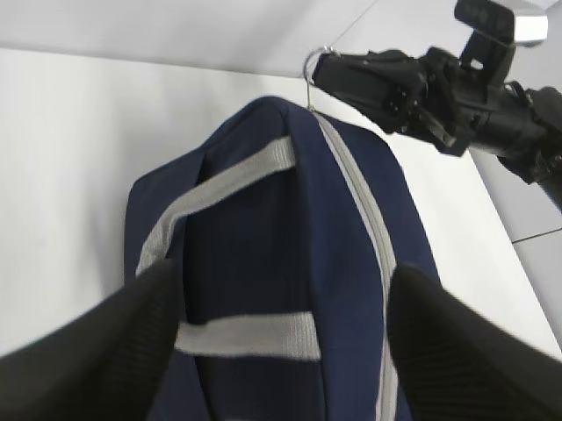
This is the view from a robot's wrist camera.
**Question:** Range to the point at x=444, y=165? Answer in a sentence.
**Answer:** Its depth is about 76.0 centimetres.

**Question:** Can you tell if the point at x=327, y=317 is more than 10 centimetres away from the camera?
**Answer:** Yes

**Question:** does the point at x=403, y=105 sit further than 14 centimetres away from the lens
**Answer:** Yes

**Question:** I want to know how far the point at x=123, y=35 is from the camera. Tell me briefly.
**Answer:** Around 44.4 centimetres.

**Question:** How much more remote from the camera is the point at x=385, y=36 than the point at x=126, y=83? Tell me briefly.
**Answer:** 17.5 centimetres farther.

